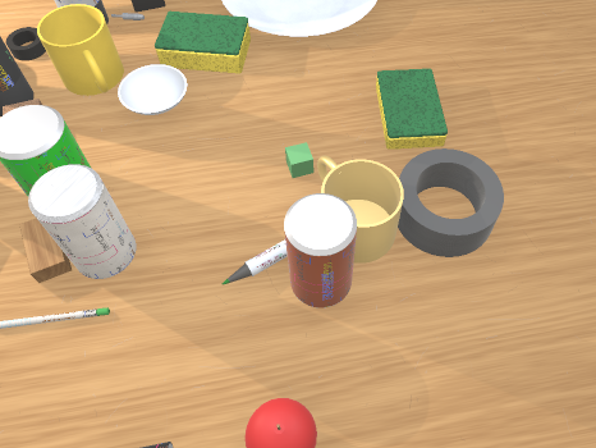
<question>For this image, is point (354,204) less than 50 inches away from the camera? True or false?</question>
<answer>True.</answer>
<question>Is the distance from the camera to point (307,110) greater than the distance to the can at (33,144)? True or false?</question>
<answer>True.</answer>
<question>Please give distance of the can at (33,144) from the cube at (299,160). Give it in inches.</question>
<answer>11.0 inches.</answer>
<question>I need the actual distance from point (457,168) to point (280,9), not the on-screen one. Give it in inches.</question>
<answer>15.6 inches.</answer>
